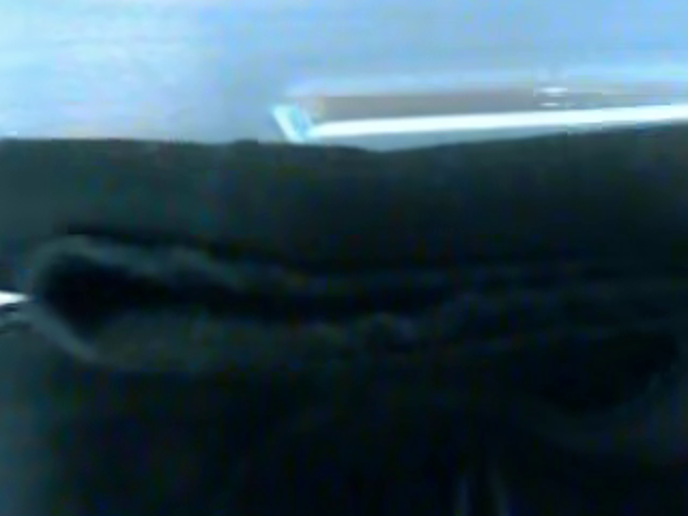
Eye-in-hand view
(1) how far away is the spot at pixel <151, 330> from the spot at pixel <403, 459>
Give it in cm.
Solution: 6.3cm
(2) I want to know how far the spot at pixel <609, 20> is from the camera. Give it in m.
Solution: 0.160m
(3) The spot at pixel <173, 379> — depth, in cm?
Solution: 16.2cm
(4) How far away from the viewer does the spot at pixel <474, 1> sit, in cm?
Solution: 16.4cm
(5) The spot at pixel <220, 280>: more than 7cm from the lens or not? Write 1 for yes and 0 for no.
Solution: 1
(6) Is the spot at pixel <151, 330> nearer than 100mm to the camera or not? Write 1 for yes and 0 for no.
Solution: 0
